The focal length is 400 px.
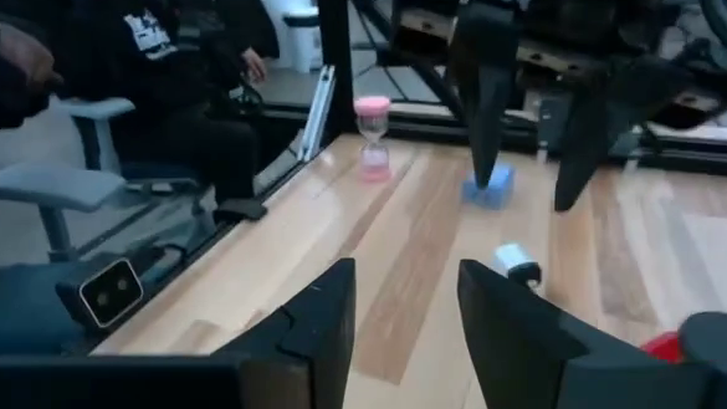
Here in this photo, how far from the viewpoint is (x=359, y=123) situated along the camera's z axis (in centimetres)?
49.8

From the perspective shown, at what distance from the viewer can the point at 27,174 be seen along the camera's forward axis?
0.740m

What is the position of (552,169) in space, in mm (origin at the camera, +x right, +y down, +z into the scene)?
(248, -46, 525)

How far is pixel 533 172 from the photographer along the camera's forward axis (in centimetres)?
52.1

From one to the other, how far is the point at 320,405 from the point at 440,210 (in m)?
0.400

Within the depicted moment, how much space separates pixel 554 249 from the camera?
0.387 m

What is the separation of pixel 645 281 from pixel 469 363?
185 millimetres

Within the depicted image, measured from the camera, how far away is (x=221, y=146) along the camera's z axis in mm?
1222

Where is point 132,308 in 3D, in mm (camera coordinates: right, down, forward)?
(-193, 87, 338)

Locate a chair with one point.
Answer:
(119, 168)

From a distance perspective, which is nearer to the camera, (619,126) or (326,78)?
(619,126)

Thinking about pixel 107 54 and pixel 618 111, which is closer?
pixel 618 111

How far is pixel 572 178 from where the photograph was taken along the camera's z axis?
7.44 inches

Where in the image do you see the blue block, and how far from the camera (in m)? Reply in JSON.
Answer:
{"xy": [500, 187], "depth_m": 0.442}

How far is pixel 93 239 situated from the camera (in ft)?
5.545

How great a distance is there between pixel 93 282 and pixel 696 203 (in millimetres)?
594

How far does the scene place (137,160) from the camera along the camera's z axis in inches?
50.94

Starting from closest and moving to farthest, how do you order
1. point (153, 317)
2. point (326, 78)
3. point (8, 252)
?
1. point (153, 317)
2. point (326, 78)
3. point (8, 252)

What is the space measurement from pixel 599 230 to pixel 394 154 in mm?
284
